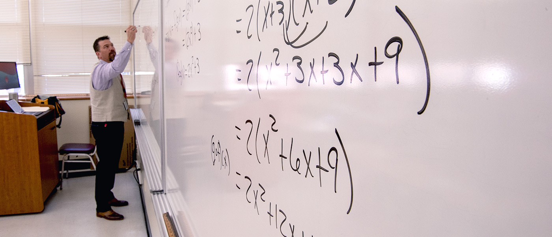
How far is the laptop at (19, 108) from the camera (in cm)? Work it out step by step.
Opposite edges: (5, 102), (39, 114)
Actual size: about 29.6 cm
Size in the image = sqrt((39 - 5)^2 + (114 - 102)^2) = 36 px
Focal length: about 350 px
Distance from the camera = focal length * actual size / size in the image = 350 * 29.6 / 36 = 287.8 cm
